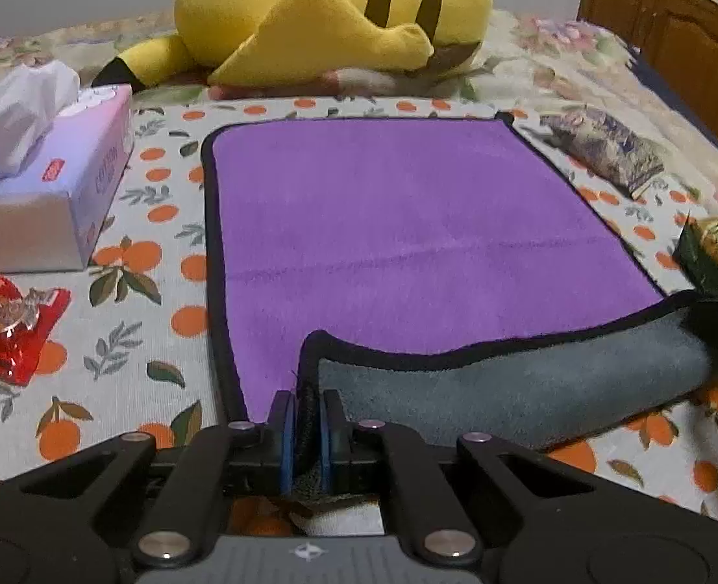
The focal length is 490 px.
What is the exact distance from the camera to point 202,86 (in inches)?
19.07

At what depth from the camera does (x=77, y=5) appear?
116.0 centimetres

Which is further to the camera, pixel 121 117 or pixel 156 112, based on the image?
pixel 156 112

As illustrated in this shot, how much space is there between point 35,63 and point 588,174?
0.742 m

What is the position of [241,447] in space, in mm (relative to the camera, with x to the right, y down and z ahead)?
(-25, 33, 97)

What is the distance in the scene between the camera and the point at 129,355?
213mm

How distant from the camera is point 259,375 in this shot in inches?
8.33

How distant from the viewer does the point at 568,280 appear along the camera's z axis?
0.291m

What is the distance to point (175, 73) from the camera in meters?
0.518

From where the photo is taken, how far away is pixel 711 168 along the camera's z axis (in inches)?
22.07

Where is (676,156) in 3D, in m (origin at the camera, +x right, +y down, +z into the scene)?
(0.443, -0.182, 0.541)

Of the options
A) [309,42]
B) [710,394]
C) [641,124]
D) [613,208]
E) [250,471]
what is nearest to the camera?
[250,471]

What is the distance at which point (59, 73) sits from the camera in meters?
0.260

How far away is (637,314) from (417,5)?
417mm

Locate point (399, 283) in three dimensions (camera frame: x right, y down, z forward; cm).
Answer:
(2.2, -0.5, 26.7)

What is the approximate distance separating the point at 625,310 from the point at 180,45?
1.778ft

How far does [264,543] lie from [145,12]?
1665 mm

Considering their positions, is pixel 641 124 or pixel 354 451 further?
pixel 641 124

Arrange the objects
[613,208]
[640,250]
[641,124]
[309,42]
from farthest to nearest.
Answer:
[641,124] → [309,42] → [613,208] → [640,250]

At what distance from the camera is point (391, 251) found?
28.5cm

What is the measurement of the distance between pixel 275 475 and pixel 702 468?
0.791 ft

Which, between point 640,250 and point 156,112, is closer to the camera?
point 640,250

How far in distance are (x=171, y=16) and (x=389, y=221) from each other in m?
0.691
